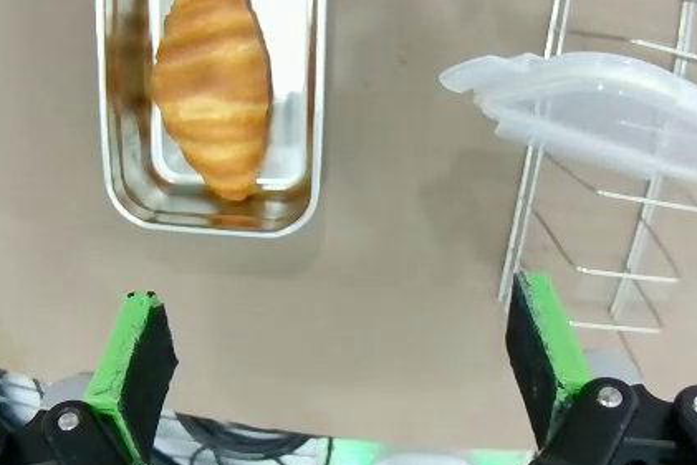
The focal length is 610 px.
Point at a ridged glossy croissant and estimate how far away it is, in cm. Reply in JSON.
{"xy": [212, 90], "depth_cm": 32.9}
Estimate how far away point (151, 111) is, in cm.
38.1
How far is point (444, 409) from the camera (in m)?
0.432
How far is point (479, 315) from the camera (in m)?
0.407
